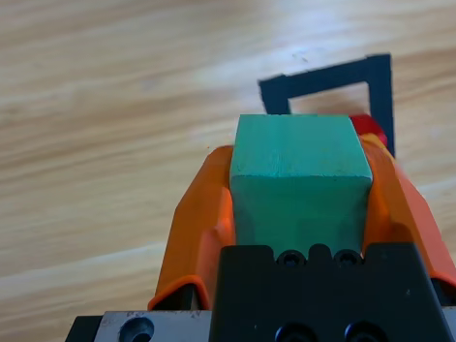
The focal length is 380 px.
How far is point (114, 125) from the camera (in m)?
0.29
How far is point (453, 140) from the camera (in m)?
0.33
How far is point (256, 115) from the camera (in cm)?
13.3
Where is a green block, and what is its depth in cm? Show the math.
Position in the image: (300, 169)
Edges: (230, 186), (371, 186)
Apparent size = 371 - 230 = 141 px
Real size ≈ 4.1 cm
Depth = focal length * real size / apparent size = 380 * 4.1 / 141 = 11.0 cm
